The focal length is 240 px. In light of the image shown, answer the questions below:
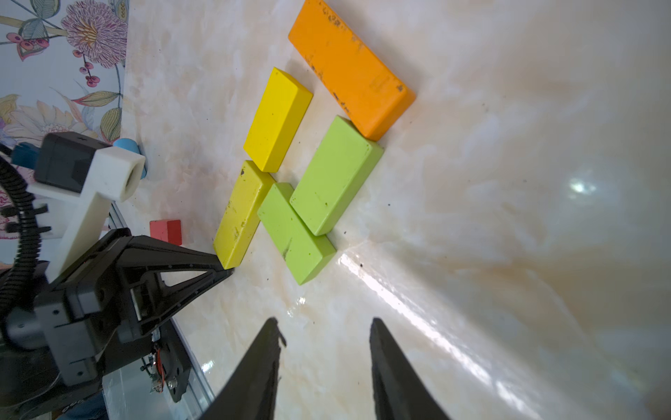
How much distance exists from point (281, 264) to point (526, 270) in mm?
148

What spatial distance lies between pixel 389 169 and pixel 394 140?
14 mm

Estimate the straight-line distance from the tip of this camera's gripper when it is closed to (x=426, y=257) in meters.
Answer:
0.060

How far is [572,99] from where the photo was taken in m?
0.086

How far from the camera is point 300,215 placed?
5.84 inches

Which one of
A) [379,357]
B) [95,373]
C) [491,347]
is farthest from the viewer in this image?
[95,373]

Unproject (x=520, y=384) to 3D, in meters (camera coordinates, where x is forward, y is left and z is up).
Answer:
(0.098, -0.081, -0.071)

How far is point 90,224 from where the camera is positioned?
15.7 cm

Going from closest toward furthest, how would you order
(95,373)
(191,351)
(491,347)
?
(491,347)
(95,373)
(191,351)

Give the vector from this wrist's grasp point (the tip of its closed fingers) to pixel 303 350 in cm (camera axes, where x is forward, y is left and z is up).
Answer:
(7.7, 1.9, -5.1)

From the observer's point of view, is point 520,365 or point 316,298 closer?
point 520,365

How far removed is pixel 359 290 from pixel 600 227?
10.6 centimetres

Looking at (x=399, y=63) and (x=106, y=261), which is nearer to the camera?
(x=399, y=63)

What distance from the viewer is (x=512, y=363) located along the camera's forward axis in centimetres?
10.0

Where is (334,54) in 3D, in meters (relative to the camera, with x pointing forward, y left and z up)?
(0.130, -0.003, 0.076)

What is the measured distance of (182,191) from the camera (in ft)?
0.931

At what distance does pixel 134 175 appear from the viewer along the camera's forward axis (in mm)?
169

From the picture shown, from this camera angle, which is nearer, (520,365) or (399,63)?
(520,365)

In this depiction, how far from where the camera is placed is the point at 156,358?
324mm

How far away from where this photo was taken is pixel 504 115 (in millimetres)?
98

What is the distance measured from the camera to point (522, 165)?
0.095 meters

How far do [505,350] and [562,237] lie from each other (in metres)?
0.050

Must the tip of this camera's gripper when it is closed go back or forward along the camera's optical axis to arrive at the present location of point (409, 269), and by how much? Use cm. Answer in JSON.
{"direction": "forward", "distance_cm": 2.9}

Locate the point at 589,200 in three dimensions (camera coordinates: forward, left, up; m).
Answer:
(0.085, -0.094, 0.001)

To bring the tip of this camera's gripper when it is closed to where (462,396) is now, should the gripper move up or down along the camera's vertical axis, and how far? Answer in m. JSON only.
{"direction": "down", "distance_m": 0.035}

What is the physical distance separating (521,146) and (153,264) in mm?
232

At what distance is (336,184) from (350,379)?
0.380 ft
